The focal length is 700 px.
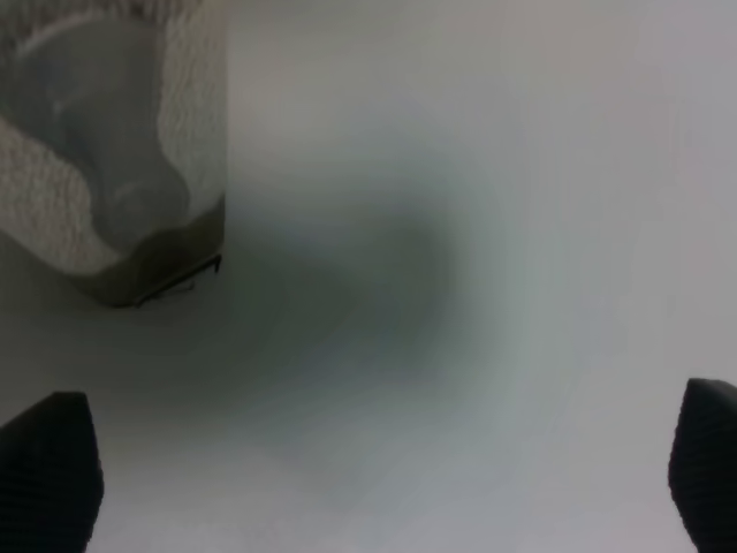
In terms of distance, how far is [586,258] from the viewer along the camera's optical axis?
19.7 centimetres

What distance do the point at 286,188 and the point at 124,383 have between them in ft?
0.20

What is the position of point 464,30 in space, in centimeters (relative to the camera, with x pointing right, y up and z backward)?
(2.7, 7.0, -20.2)

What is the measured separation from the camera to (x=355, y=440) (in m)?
0.17

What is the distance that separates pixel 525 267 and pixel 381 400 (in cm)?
5.4

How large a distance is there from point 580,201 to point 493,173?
1.07 inches

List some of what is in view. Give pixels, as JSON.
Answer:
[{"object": "bottle", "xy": [109, 151]}]

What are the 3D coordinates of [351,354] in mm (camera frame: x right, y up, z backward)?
(-5, -19, -177)

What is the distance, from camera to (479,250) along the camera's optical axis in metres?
0.19

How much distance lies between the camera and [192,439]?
16.4cm

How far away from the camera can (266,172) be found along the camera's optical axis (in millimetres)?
181

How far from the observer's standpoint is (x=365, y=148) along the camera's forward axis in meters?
0.19

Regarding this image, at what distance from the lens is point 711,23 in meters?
0.22

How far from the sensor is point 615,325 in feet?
0.64

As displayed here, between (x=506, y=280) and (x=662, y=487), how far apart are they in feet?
0.23
